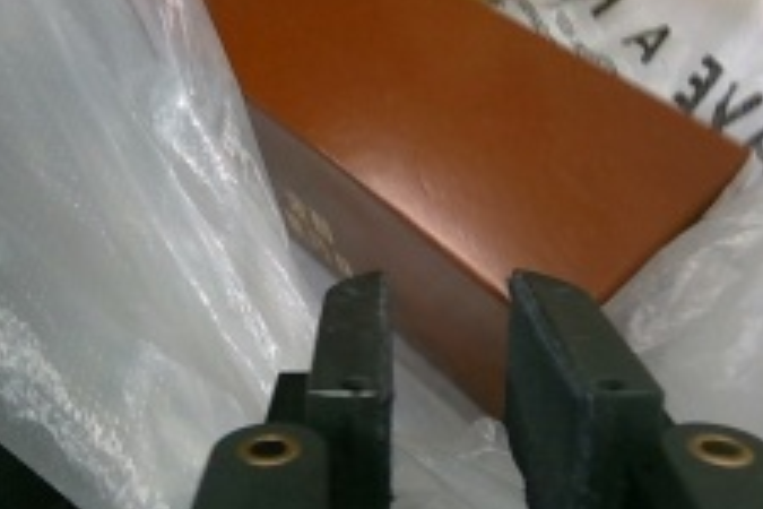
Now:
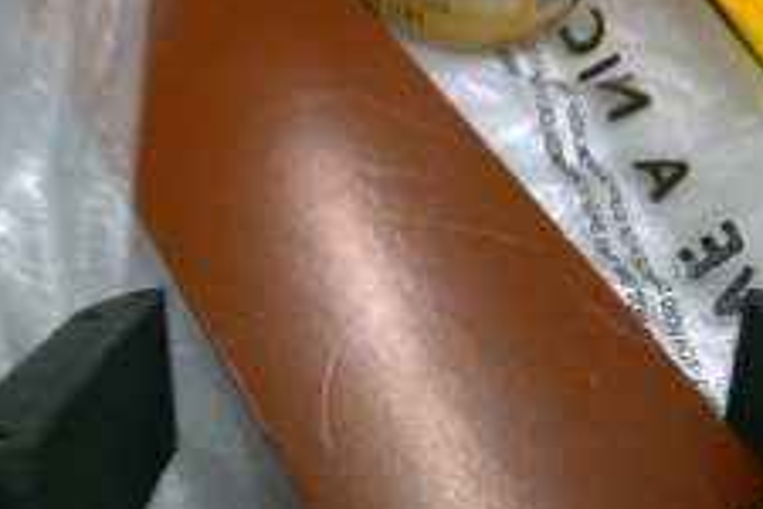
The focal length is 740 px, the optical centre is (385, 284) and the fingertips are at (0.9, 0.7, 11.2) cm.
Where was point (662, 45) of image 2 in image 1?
out of view
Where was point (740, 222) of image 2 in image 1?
[718, 51]
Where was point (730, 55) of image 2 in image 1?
out of view
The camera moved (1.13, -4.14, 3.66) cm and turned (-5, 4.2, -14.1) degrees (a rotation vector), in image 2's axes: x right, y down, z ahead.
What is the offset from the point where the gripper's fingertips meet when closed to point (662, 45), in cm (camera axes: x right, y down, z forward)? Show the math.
Same point in image 1: out of view, so can't triangulate
Estimated depth ≈ 18.4 cm
Right of the camera = (x − centre x) × depth ÷ focal length = (662 − 385) × 18.4 ÷ 740 = 6.9 cm
Down from the camera = (y − centre y) × depth ÷ focal length = (45 − 284) × 18.4 ÷ 740 = -5.9 cm
Offset = (right, down, depth) − fingertips = (6.9, -5.9, 18.4) − (0.9, 0.7, 11.2) = (6.0, -6.6, 7.2) cm
Would the fingertips close on that exact spot? no
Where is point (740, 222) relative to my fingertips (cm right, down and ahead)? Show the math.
Same point in image 1: (718, 51)
Lens distortion: small
Corrected for the turn = (718, 51) rotated by (5, -4.2, 14.1) degrees = (717, 70)
Parallax in y = 70 − 222 = -152 px
Pixels from centre = 70 − 284 = -214 px
Depth = (focal length × move down − pixels from centre × move ahead) ÷ parallax = (740 × (-4.14) − (-214) × 3.66) ÷ (-152) = (-3063.6 − (-783.24)) ÷ (-152) = -2280.36 ÷ (-152) = 15.0 cm
Right of the camera = (x − centre x) × depth ÷ focal length = (740 − 385) × 15.0 ÷ 740 = 7.2 cm
Down from the camera = (y − centre y) × depth ÷ focal length = (222 − 284) × 15.0 ÷ 740 = -1.3 cm
Offset = (right, down, depth) − fingertips = (7.2, -1.3, 15.0) − (0.9, 0.7, 11.2) = (6.3, -2.0, 3.8) cm
Would the fingertips close on that exact spot? no
